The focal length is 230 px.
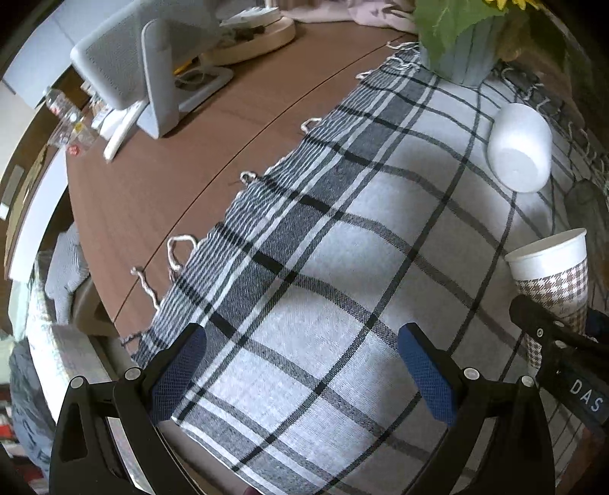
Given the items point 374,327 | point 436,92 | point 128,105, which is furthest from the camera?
point 436,92

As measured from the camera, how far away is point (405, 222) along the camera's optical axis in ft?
0.494

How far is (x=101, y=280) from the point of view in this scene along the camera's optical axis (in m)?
0.188

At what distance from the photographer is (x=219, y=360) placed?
145mm

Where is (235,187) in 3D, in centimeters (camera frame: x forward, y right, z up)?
(18.6, -5.6, 6.0)

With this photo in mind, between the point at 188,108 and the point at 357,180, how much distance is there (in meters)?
0.234

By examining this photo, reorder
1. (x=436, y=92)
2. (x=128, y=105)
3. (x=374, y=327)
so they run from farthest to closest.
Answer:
(x=436, y=92), (x=128, y=105), (x=374, y=327)

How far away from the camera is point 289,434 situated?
12.5 centimetres

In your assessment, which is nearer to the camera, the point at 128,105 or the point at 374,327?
the point at 374,327

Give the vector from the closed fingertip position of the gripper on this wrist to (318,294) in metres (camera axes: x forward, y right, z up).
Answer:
(0.017, 0.011, 0.012)

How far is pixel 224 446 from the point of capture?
0.416ft

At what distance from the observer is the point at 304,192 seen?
167mm

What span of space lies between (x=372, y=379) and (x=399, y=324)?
0.039m

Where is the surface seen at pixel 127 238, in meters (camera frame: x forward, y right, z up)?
(0.194, -0.182, 0.021)

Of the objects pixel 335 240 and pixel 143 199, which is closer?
pixel 335 240

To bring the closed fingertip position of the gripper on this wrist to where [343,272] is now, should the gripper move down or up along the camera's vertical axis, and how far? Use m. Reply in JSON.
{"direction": "up", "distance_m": 0.025}

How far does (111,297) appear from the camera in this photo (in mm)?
180

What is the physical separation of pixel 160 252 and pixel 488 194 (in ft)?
0.948

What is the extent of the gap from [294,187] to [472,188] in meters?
0.147

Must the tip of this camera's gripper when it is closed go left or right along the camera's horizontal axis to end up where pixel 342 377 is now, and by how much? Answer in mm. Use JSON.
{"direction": "right", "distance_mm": 26}

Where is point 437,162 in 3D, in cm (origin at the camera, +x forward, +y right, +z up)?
(15.8, 11.2, 8.0)

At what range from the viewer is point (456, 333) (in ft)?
0.415

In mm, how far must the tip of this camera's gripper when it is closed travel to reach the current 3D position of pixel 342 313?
29

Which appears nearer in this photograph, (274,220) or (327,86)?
(274,220)

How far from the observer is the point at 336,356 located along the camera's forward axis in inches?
5.35

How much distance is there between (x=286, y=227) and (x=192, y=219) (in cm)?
8.8

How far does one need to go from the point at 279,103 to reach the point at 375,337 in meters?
0.237
